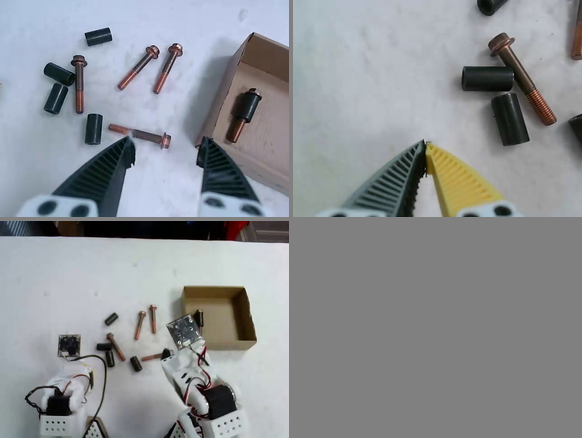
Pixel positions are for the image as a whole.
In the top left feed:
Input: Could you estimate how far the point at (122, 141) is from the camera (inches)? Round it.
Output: around 5 in
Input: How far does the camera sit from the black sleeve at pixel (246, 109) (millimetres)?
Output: around 259 mm
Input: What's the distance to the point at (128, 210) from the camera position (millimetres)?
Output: around 227 mm
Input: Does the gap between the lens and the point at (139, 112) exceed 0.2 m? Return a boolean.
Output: true
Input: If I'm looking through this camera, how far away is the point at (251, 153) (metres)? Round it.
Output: around 0.26 m
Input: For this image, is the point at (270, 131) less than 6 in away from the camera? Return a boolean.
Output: false
